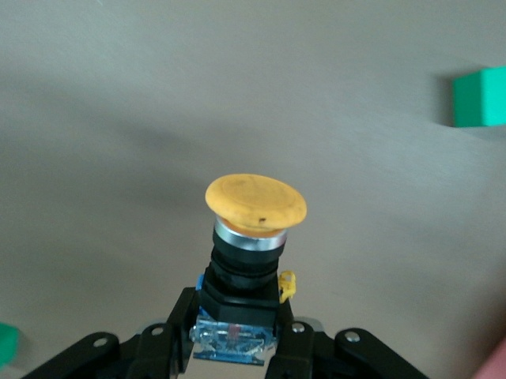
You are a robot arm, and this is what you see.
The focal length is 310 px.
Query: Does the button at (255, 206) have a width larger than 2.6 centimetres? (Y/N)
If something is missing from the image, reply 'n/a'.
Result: Y
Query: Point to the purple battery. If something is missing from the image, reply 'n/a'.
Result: n/a
